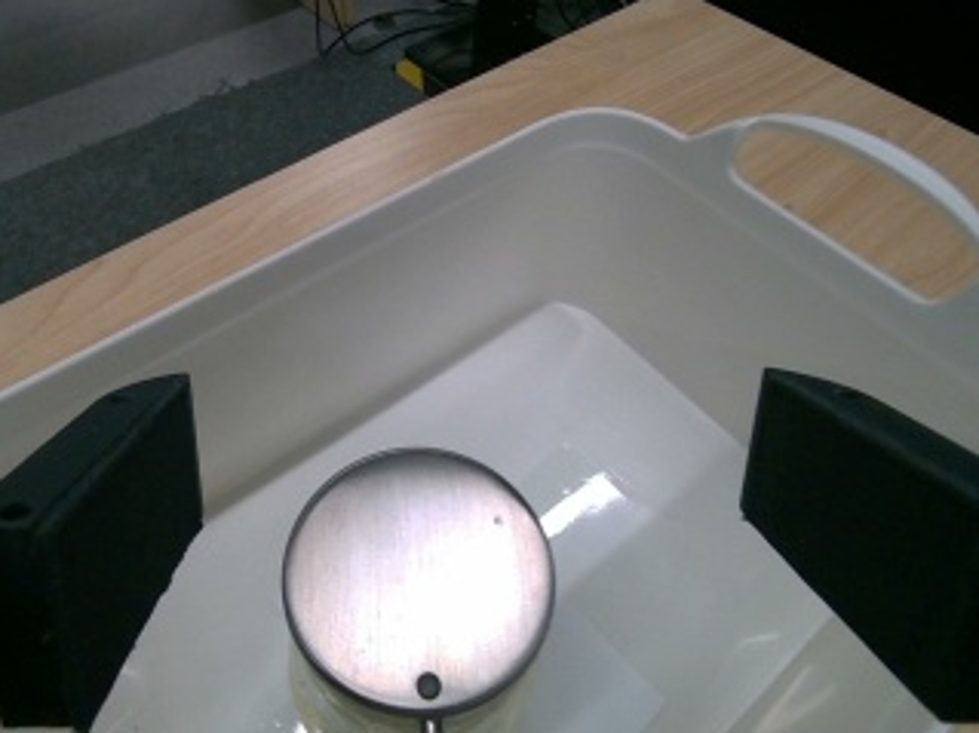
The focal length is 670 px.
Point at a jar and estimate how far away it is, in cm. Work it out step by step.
Position in the image: (418, 587)
Edge pixels: (289, 538), (548, 625)
Size in the image = sqrt((548 - 289)^2 + (625 - 538)^2) = 273 px
Physical size: about 5.0 cm
Depth = focal length * physical size / size in the image = 670 * 5.0 / 273 = 12.3 cm
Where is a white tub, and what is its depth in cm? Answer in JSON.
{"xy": [701, 194], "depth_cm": 21.9}
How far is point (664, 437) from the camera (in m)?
0.261
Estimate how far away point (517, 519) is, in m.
0.129
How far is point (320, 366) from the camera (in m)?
0.229
